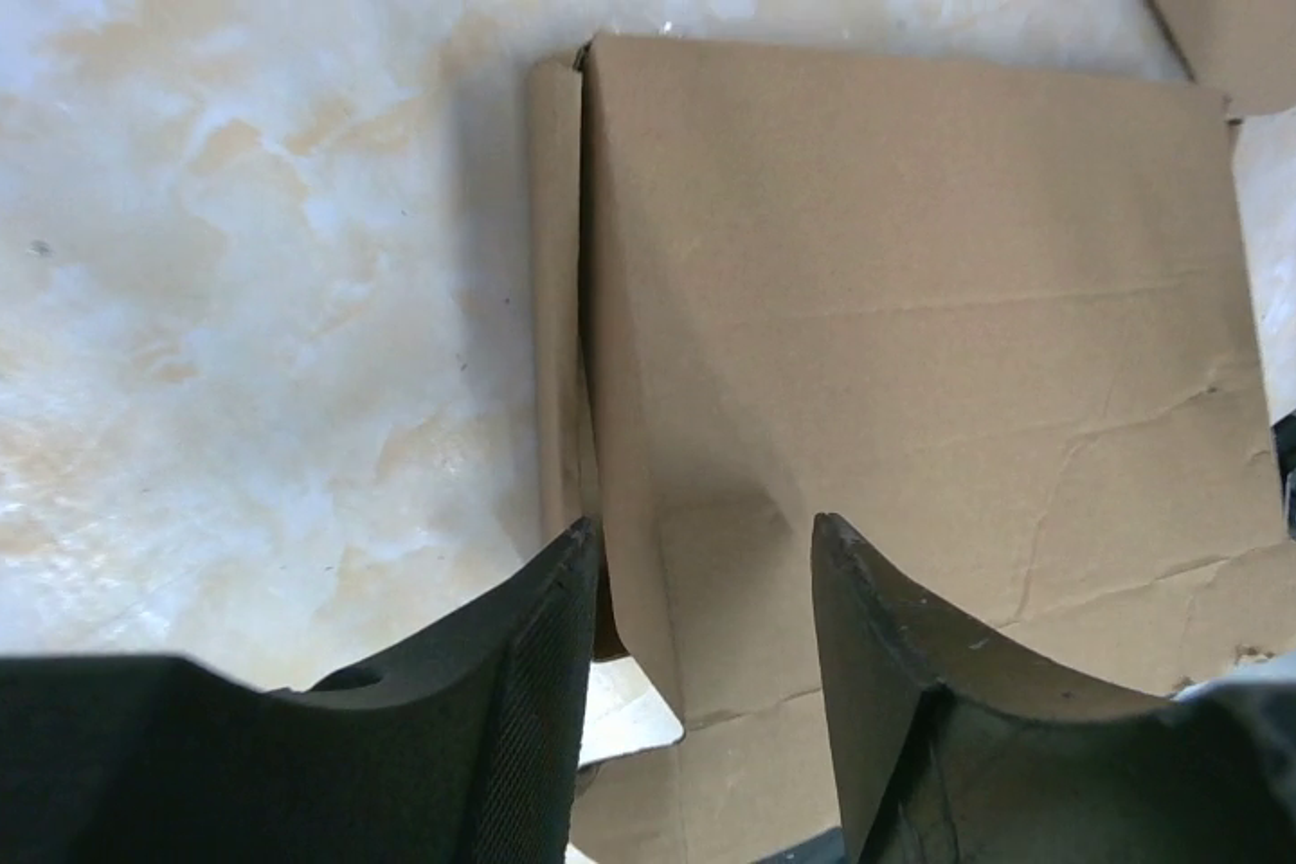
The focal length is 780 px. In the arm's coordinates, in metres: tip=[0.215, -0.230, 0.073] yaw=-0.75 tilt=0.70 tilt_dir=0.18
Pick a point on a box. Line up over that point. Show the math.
Box: pixel (890, 270)
Where the gripper would land: (701, 526)
Error right in the picture ≈ 0.054 m
Error up in the picture ≈ 0.045 m
Picture right, in the arm's axes = (cos(yaw), sin(yaw)) = (cos(-0.75), sin(-0.75)) = (0.732, -0.682)
Picture up, in the arm's axes = (-sin(yaw), cos(yaw)) = (0.682, 0.732)
Move = error right × picture right + error up × picture up = 0.054 × (0.732, -0.682) + 0.045 × (0.682, 0.732) = (0.070, -0.004) m
Target = tip + move = (0.215, -0.230) + (0.070, -0.004) = (0.285, -0.234) m
Distance to move = √(0.070² + (-0.004)²) = 0.070 m
Already lined up (within 0.02 m)? 0.070 ≥ 0.02, so no
